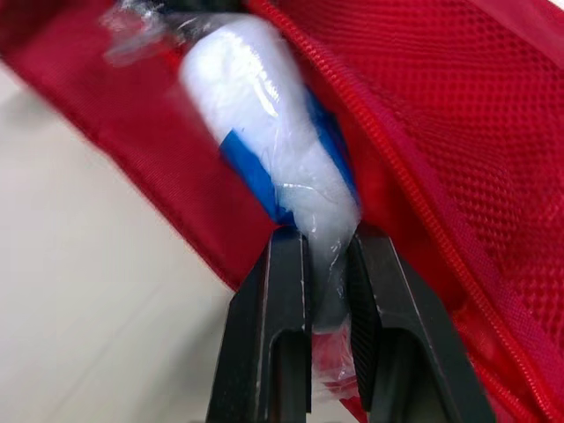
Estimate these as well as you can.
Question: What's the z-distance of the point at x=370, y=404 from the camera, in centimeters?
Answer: around 6.7 centimeters

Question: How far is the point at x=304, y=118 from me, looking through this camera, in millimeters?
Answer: around 86 millimeters

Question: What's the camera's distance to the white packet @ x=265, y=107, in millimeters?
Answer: around 86 millimeters

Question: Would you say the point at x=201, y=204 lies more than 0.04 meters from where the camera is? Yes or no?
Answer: yes

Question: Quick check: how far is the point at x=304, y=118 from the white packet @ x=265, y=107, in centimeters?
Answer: around 1.0 centimeters

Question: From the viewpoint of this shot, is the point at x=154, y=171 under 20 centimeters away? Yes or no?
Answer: yes

